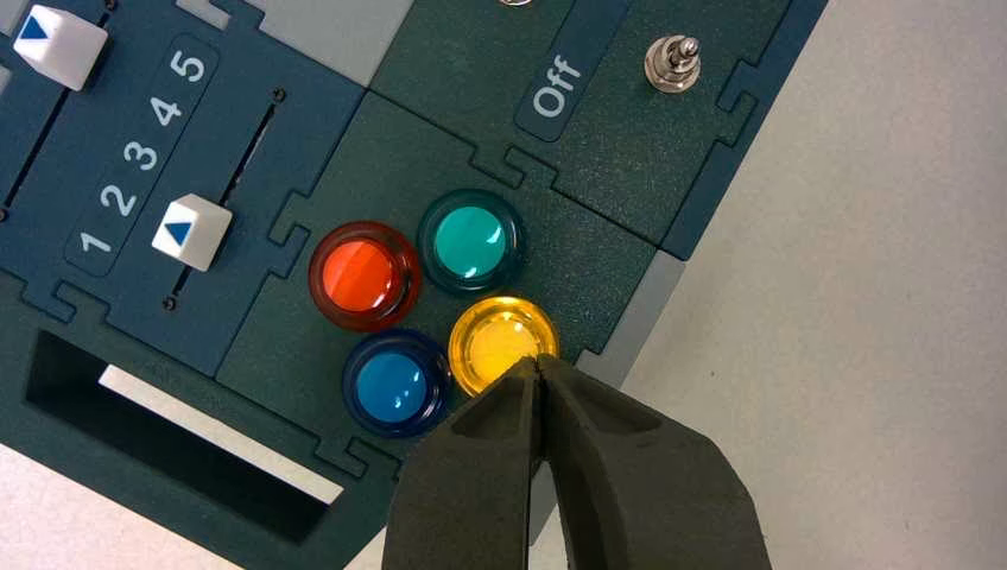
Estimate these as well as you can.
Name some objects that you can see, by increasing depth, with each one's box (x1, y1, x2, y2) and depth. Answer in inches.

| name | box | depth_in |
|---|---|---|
| green button | [435, 207, 507, 279] | 5.8 |
| red button | [309, 222, 420, 331] | 5.8 |
| blue button | [356, 353, 428, 423] | 5.8 |
| yellow button | [449, 297, 559, 395] | 5.9 |

